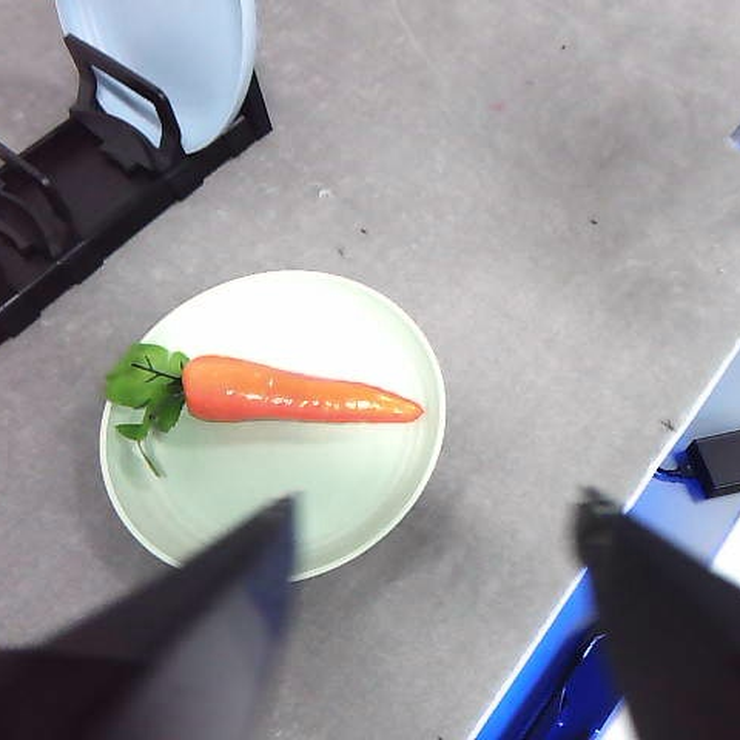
If the end effector travels 64 cm straight along where it's pointed, does it stop short of the carrot at (x=227, y=389)? Write 1 for yes and 0 for no.
=> 0
What about the plate at (x=356, y=477), within 10 cm of the jaw tips? Write 1 for yes and 0 for no.
=> 0
which way to nudge the arm for the carrot at (x=227, y=389), left or right
=> left
